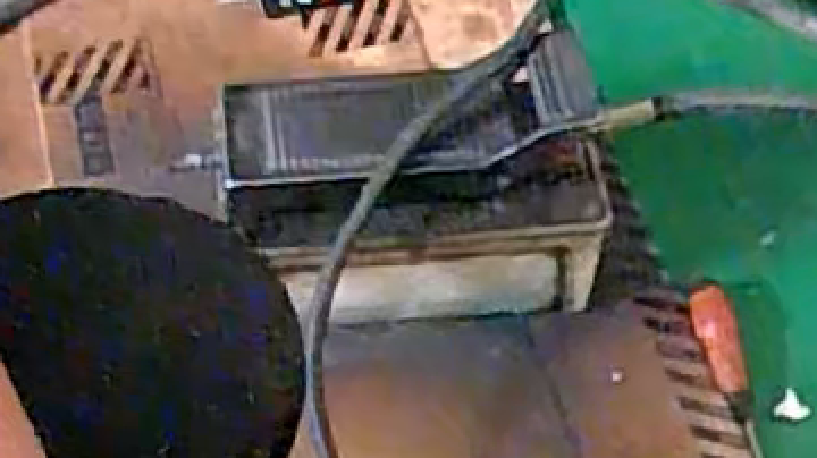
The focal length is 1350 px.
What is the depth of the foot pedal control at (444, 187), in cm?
93.7
